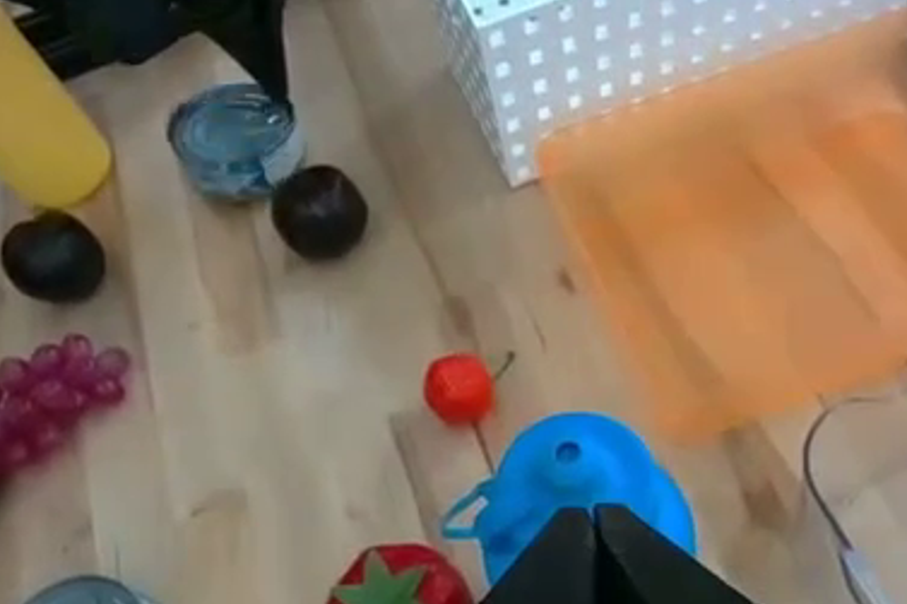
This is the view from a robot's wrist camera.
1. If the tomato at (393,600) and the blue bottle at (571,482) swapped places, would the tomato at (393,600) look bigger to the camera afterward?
yes
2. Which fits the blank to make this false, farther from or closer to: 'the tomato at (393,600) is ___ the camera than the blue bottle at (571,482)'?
closer to
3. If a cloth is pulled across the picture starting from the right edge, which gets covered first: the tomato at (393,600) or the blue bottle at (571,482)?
the blue bottle
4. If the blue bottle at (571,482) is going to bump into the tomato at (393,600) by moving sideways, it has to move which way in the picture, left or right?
left
